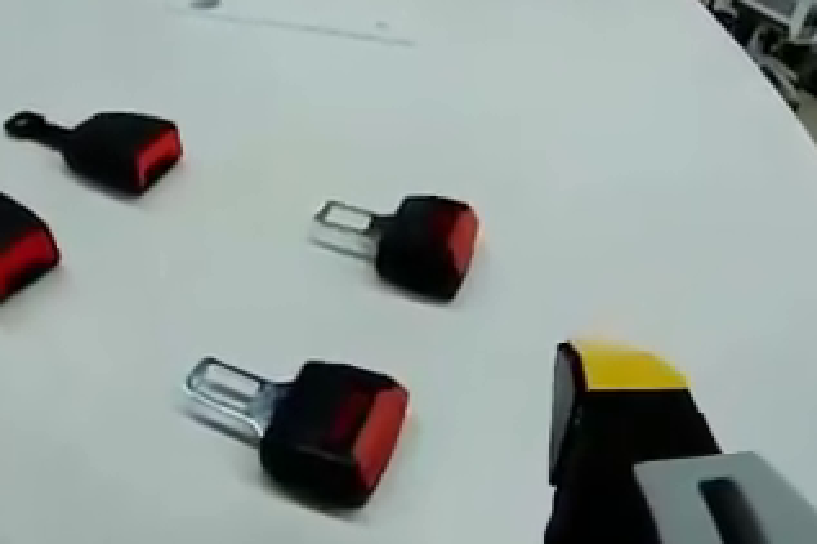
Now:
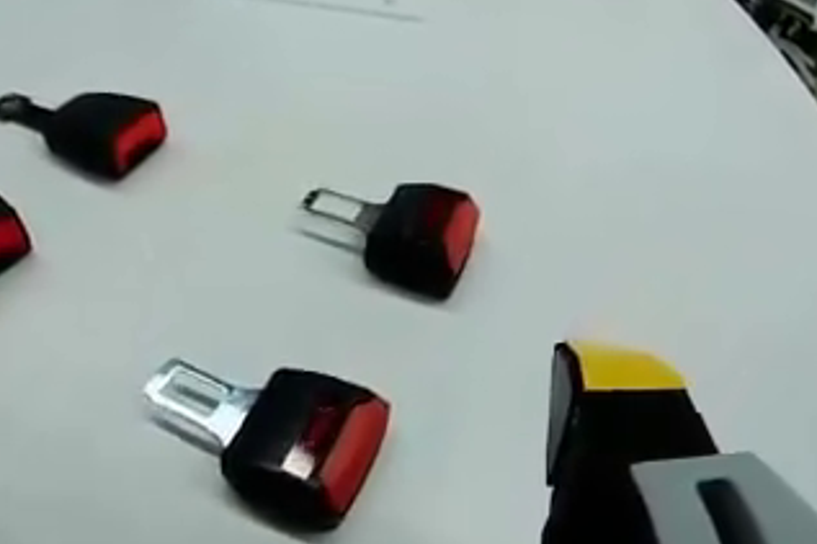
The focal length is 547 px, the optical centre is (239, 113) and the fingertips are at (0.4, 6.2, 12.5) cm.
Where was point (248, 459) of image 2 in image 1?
[284, 445]
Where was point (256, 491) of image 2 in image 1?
[290, 473]
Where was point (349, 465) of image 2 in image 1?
[375, 446]
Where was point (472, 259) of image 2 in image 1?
[474, 264]
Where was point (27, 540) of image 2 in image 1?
[63, 530]
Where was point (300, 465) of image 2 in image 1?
[333, 447]
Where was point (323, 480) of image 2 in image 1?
[355, 459]
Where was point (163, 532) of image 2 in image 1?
[204, 516]
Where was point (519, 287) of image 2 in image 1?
[518, 291]
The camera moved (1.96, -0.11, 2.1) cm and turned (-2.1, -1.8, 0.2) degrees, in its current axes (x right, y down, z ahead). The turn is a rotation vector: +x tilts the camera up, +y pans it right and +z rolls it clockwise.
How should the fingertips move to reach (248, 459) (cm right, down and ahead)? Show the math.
In image 1: (284, 445)
Lens distortion: too large to triangulate
Estimated depth ~ 15.4 cm
Right of the camera ~ 0.3 cm
Down from the camera ~ 11.4 cm
From the fingertips = (right, down, depth) - fingertips = (0.3, 11.4, 15.4) - (0.4, 6.2, 12.5) = (-0.1, 5.2, 2.9) cm
Would closing now pinch that exact spot? no
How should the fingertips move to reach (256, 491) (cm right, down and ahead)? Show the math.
In image 1: (290, 473)
Lens distortion: too large to triangulate
Estimated depth ~ 15.3 cm
Right of the camera ~ 0.6 cm
Down from the camera ~ 12.8 cm
From the fingertips = (right, down, depth) - fingertips = (0.6, 12.8, 15.3) - (0.4, 6.2, 12.5) = (0.2, 6.6, 2.8) cm
Would closing now pinch that exact spot? no
